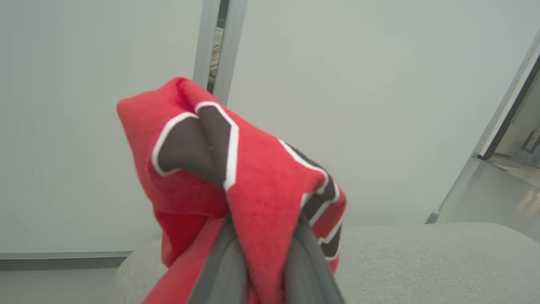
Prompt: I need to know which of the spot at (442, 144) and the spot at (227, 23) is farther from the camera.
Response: The spot at (442, 144)

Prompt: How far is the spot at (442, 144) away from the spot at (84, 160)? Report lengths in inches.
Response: 43.4 inches

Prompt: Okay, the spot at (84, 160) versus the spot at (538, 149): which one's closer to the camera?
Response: The spot at (84, 160)

